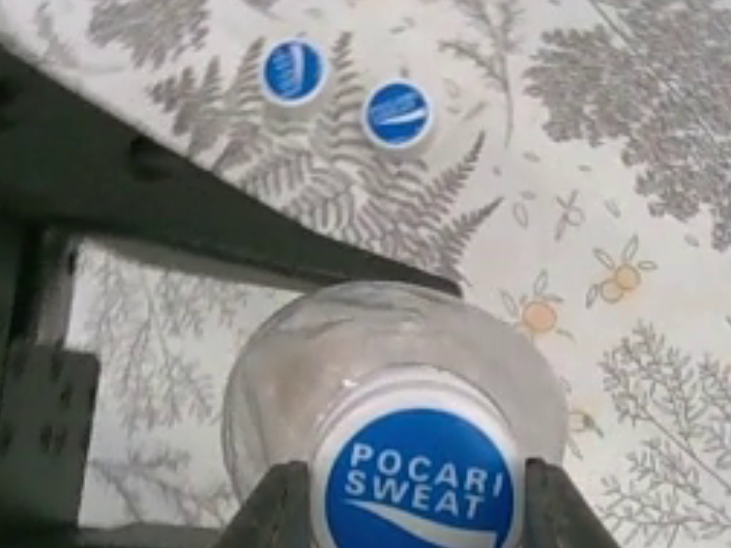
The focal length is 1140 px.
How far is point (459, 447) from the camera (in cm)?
14.9
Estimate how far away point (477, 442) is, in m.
0.150
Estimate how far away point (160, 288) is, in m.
0.469
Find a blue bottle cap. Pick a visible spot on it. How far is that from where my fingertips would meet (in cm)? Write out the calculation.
Where the fingertips would meet: at (422, 493), depth ~ 14.9 cm
Blue bottle cap: at (395, 114), depth ~ 44.7 cm
Forward = object depth - fingertip depth = 44.7 - 14.9 = 29.8 cm
Right of the fingertips ~ -1.3 cm
Down from the fingertips ~ -11.0 cm
Total distance = sqrt(forward**2 + right**2 + down**2) = sqrt(29.8**2 + (-1.3)**2 + (-11.0)**2) = 31.8 cm
